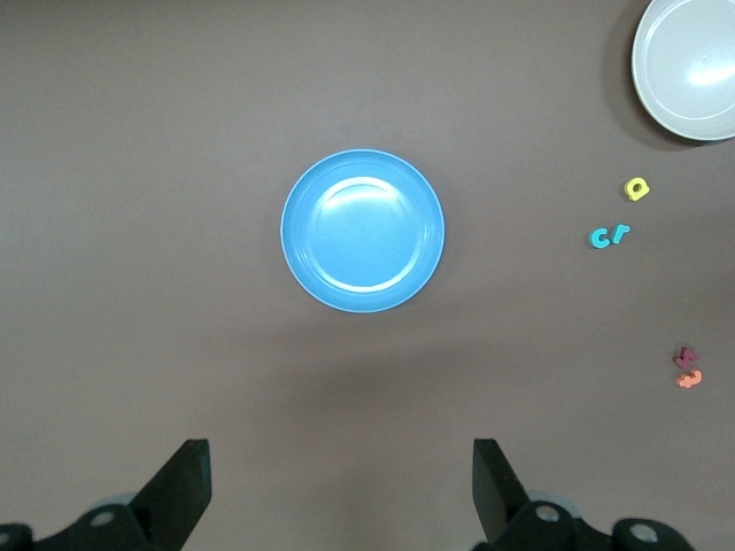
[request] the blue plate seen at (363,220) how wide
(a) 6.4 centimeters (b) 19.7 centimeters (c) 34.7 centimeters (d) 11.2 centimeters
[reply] (b) 19.7 centimeters
